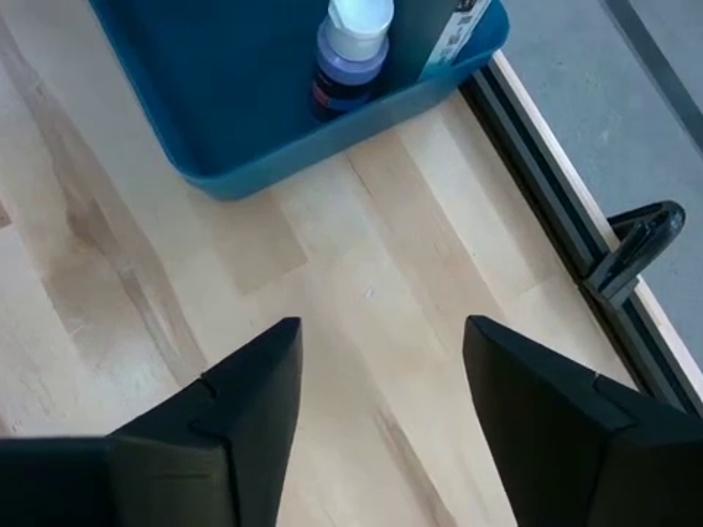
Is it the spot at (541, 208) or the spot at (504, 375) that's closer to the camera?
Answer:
The spot at (504, 375) is closer to the camera.
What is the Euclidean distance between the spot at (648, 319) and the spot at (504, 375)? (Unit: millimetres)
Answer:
Straight line: 248 mm.
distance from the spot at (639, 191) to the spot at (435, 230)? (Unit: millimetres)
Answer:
That's roughly 1236 mm.
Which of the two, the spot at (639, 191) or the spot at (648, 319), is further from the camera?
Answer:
The spot at (639, 191) is more distant.
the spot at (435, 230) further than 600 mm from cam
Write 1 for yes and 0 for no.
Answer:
0
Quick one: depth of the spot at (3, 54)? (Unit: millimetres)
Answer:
The spot at (3, 54) sits about 268 mm away.
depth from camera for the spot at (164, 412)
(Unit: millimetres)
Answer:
Roughly 65 mm from the viewpoint.
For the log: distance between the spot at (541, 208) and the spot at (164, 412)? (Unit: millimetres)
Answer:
Around 279 mm.
